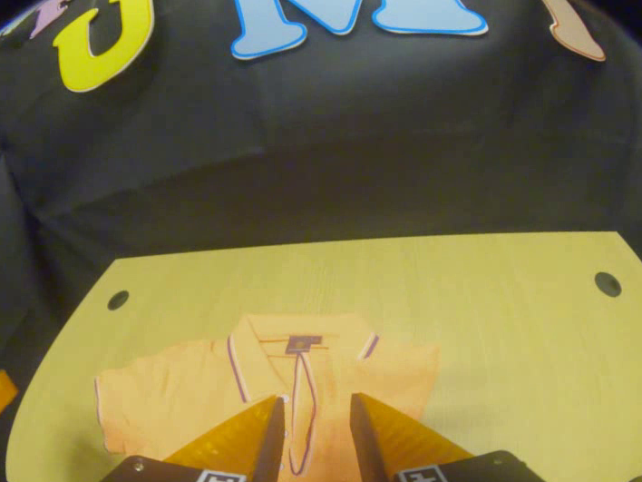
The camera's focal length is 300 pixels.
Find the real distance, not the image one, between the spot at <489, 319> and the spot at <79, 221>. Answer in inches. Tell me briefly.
The Euclidean distance from the spot at <489, 319> to the spot at <79, 221> measures 35.1 in.

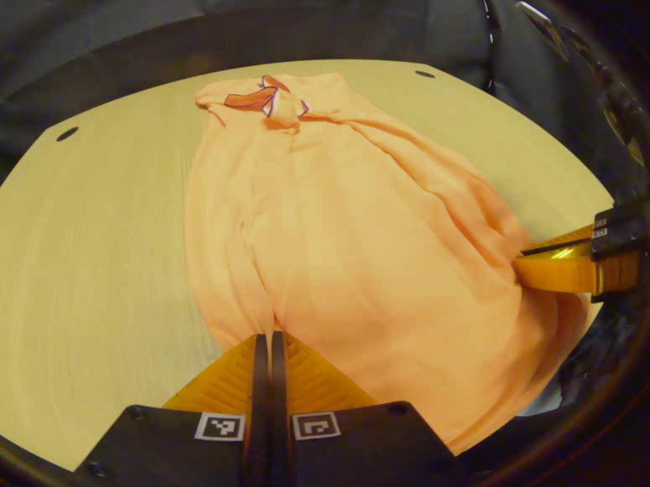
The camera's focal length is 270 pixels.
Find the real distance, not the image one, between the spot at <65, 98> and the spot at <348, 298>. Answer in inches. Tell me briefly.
The Euclidean distance from the spot at <65, 98> to the spot at <348, 298> measures 32.1 in.

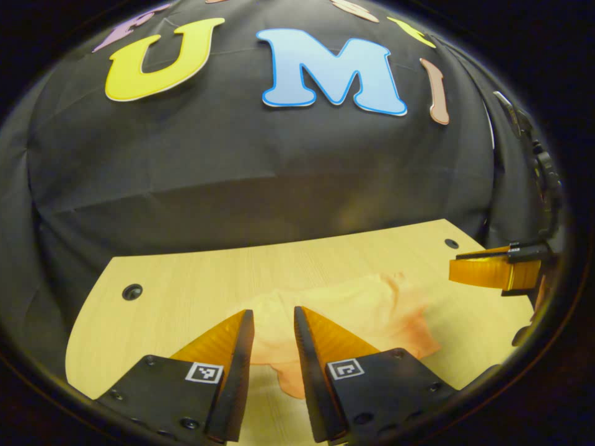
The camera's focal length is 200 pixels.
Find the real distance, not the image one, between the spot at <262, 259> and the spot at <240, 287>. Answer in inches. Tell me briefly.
The Euclidean distance from the spot at <262, 259> to the spot at <240, 287> measures 3.8 in.

